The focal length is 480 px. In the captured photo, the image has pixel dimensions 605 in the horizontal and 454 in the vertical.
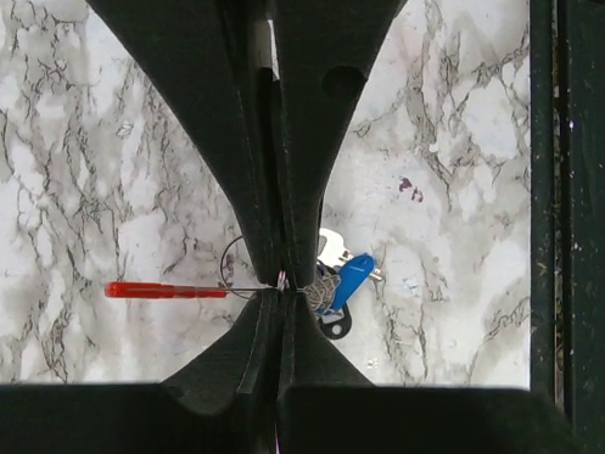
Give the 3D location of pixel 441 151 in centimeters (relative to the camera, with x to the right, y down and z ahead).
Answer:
(9.5, -5.2, 32.9)

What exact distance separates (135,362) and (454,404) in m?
0.285

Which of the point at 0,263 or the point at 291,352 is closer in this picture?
the point at 291,352

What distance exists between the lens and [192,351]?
0.949ft

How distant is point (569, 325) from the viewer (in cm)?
33.2

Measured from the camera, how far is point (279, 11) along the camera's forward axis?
0.234ft

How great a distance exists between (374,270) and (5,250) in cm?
22.6

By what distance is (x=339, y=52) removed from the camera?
0.261 feet

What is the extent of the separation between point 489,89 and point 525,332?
6.77 inches

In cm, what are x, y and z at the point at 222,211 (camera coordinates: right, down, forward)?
(-5.1, -1.0, 30.2)

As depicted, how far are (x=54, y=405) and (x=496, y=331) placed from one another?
330mm

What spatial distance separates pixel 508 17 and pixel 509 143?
0.305 ft

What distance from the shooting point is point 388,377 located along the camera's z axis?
1.002ft

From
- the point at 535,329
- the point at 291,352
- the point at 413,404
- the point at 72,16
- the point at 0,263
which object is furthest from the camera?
the point at 535,329

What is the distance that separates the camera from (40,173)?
288 mm

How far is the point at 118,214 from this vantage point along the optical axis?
293 millimetres

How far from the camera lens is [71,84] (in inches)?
11.68

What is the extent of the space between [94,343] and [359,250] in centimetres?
17.4

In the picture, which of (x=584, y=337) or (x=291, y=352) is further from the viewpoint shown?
(x=584, y=337)

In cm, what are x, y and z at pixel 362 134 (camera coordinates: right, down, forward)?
(4.0, -6.2, 32.1)

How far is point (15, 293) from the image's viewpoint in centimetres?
27.9

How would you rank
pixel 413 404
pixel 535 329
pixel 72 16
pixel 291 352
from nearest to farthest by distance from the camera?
pixel 413 404
pixel 291 352
pixel 72 16
pixel 535 329

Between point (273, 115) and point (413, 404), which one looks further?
point (273, 115)
